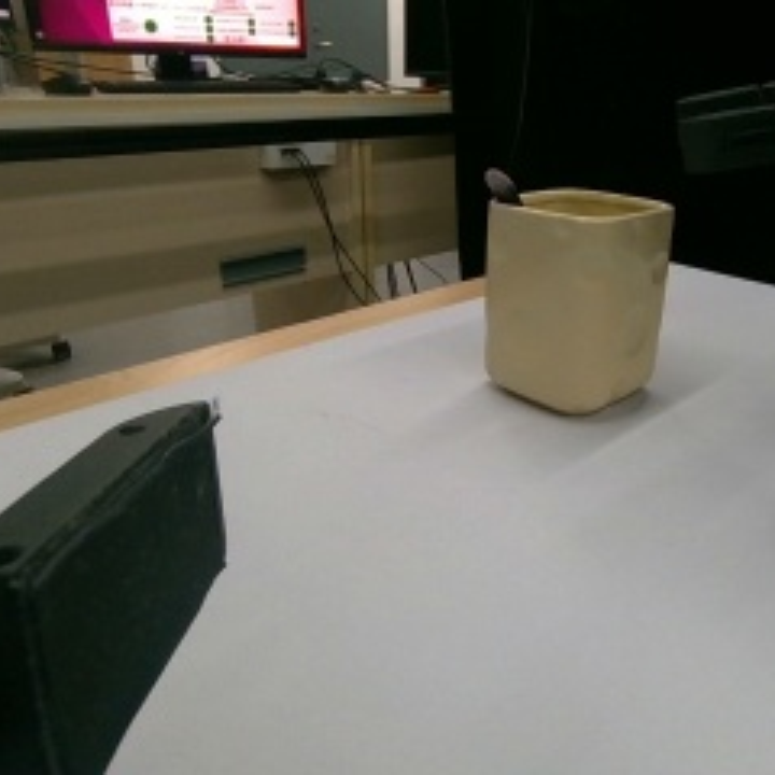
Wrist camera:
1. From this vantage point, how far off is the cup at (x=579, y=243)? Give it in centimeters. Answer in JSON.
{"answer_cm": 34.3}
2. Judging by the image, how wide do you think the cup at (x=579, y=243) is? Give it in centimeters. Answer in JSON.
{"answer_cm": 9.6}
